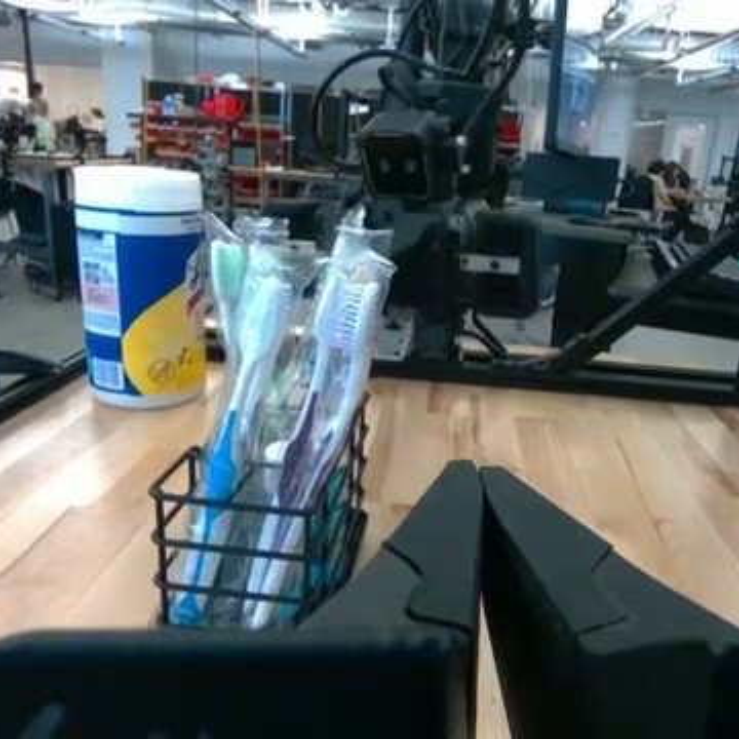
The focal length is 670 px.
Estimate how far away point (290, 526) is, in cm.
31.6
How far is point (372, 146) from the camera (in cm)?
41.6
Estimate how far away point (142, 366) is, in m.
0.662
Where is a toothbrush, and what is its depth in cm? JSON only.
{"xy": [261, 331], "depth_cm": 29.7}
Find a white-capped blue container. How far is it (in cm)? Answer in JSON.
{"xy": [138, 218], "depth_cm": 60.8}
